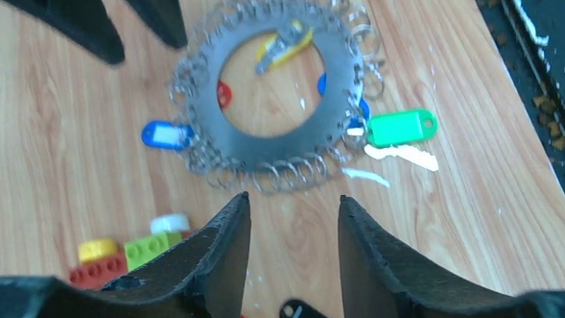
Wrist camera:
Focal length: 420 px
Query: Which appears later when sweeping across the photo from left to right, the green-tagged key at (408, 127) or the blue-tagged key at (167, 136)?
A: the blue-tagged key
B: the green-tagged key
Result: B
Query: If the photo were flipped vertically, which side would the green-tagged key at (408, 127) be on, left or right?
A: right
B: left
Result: A
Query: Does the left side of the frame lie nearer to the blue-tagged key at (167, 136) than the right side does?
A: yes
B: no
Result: A
